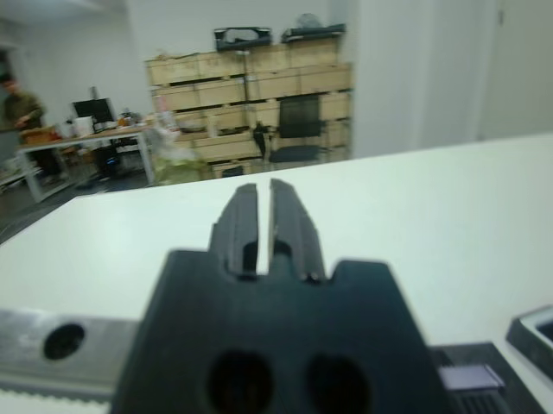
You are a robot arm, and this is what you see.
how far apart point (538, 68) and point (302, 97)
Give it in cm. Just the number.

200.0

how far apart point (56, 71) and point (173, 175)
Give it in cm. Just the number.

276.5

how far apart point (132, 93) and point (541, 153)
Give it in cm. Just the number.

419.8

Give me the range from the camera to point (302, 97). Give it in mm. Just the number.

2488

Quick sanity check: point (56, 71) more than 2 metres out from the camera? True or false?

true

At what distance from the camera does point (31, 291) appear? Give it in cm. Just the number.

32.1

